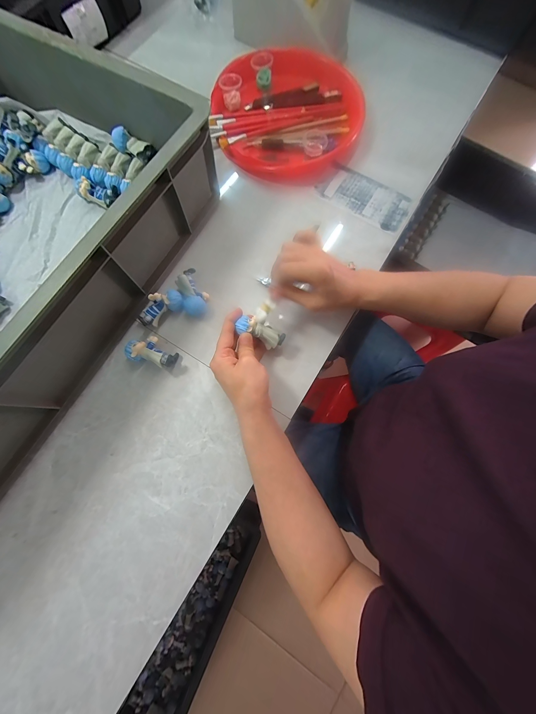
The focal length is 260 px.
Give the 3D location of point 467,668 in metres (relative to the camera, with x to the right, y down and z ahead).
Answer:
(0.105, 0.163, 0.136)

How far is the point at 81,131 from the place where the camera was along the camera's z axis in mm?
410

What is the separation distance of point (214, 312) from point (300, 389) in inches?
6.35

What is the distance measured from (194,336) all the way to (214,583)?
2.667 ft

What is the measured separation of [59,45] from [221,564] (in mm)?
1111

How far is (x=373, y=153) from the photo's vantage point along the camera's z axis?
43.9 cm

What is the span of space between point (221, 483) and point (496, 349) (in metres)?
0.32

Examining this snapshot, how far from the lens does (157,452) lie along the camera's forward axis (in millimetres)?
318

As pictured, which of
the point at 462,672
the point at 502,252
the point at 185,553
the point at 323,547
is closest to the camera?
the point at 462,672

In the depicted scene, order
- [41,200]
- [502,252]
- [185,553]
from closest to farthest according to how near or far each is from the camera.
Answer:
[185,553], [41,200], [502,252]

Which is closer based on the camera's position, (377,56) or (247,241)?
(247,241)

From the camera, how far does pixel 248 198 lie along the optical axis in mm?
419

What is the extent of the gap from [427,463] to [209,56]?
780 millimetres

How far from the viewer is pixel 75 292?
273 millimetres

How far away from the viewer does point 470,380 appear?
0.759 ft

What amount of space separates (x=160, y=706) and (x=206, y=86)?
149.0 cm

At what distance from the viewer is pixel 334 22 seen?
0.47 m

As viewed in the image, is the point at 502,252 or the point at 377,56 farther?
the point at 502,252

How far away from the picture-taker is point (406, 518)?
19.7 centimetres

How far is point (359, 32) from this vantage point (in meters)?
0.56

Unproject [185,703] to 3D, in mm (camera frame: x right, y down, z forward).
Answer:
(-227, 957, 720)

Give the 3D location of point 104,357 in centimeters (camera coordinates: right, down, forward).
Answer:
(-22.2, 0.0, 35.3)

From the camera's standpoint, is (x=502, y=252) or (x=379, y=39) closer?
(x=379, y=39)
